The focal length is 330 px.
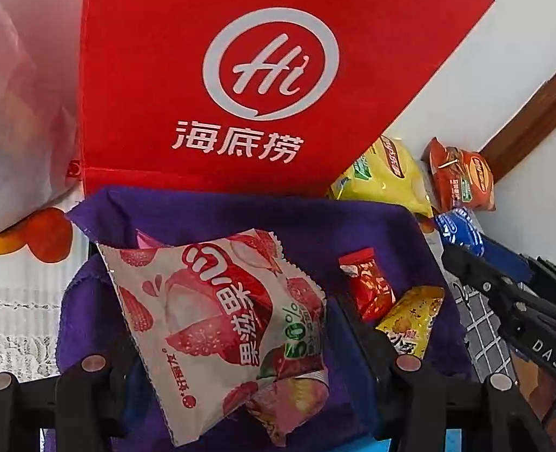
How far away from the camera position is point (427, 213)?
0.43m

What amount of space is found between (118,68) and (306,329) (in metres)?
0.16

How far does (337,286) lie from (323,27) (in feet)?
0.72

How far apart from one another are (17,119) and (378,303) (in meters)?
0.33

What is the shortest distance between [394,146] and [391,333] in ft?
0.81

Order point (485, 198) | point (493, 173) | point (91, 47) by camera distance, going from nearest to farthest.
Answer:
point (91, 47)
point (485, 198)
point (493, 173)

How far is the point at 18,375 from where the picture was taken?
6.12 inches

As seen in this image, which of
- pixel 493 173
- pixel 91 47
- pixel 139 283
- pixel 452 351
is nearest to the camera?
pixel 139 283

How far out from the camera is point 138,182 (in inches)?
9.34

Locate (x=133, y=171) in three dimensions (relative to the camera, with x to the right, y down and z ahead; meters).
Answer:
(-0.107, -0.040, 0.229)

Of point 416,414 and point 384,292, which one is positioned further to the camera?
point 384,292

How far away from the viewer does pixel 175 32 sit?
14.5 cm

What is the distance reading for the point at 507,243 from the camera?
57.6cm

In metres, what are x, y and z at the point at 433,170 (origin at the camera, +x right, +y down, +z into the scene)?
(0.256, -0.088, 0.500)

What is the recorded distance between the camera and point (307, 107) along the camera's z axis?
0.713 feet

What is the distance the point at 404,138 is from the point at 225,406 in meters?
0.48

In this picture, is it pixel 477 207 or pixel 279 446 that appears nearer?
pixel 279 446

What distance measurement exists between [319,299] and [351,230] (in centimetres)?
23.1

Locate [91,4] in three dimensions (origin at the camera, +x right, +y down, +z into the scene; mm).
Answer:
(-86, -105, 113)

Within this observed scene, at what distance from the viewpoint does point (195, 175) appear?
25.0cm

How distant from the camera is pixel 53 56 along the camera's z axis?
198 mm

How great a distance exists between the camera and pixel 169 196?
0.814 ft

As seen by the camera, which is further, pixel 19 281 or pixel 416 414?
pixel 19 281
